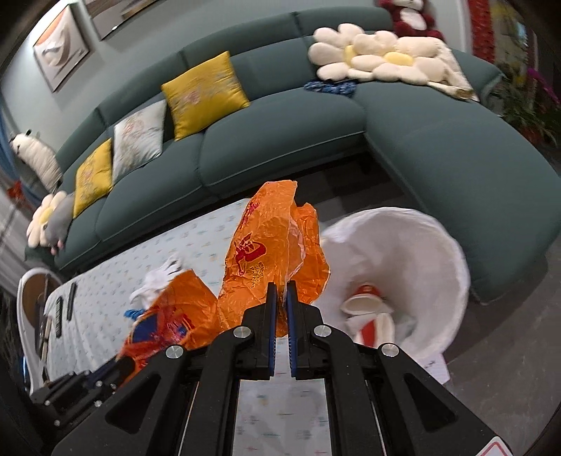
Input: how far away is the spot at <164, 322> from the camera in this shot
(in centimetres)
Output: 17.5 cm
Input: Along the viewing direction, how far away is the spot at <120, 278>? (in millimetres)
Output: 462 mm
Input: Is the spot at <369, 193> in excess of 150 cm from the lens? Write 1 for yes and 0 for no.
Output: 0
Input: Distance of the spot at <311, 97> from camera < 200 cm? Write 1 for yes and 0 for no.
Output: 1
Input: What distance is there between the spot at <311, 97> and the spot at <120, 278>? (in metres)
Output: 0.992 m
